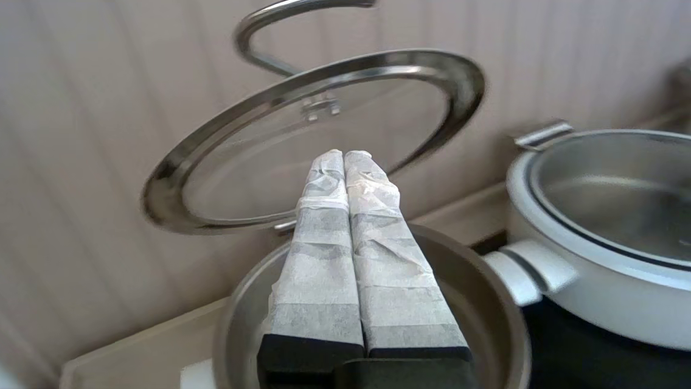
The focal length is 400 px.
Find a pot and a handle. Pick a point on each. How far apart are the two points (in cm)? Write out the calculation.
Pot: pixel (600, 254), depth ≈ 43.1 cm
Handle: pixel (535, 273), depth ≈ 46.0 cm
Difference across the image ≈ 6.0 cm
Depth difference = 46.0 - 43.1 = 2.9 cm
Straight-line distance = √(difference across the image² + depth difference²) = √(6.0² + 2.9²) = 6.7 cm
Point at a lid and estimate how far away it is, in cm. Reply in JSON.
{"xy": [614, 178], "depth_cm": 64.4}
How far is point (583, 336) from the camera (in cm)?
47.9
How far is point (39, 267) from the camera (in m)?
0.50
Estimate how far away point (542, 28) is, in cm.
61.8
